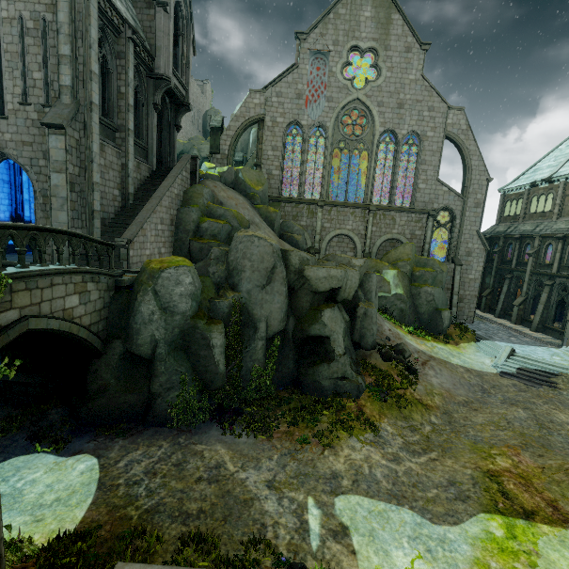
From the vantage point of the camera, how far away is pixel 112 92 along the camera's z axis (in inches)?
642

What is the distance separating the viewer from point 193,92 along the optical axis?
54.5 m

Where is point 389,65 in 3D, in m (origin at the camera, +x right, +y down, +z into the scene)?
(9.53, -19.78, 27.20)

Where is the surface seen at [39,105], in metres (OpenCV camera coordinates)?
(-11.02, -8.03, 13.76)

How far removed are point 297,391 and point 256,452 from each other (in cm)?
445

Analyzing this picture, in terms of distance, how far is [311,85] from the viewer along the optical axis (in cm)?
2757

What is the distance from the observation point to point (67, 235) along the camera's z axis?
9734 millimetres

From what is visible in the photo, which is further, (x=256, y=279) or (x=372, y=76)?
(x=372, y=76)

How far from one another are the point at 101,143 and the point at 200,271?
8069 mm

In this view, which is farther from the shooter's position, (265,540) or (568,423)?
(568,423)

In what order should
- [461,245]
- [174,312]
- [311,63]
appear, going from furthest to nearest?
[461,245], [311,63], [174,312]

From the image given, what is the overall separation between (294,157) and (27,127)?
36402 mm

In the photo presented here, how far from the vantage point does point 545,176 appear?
29.6 meters

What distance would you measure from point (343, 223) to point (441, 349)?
14030 millimetres

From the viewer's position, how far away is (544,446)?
1260cm

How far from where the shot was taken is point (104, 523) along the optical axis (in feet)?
26.2

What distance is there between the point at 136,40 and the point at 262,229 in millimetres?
12499

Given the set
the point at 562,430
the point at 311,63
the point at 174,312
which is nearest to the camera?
the point at 174,312

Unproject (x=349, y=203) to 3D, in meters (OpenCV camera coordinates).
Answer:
(6.18, -7.66, 28.52)

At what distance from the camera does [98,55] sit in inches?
597

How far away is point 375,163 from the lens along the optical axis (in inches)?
1117

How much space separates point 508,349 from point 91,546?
2559cm

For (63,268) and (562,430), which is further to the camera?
(562,430)
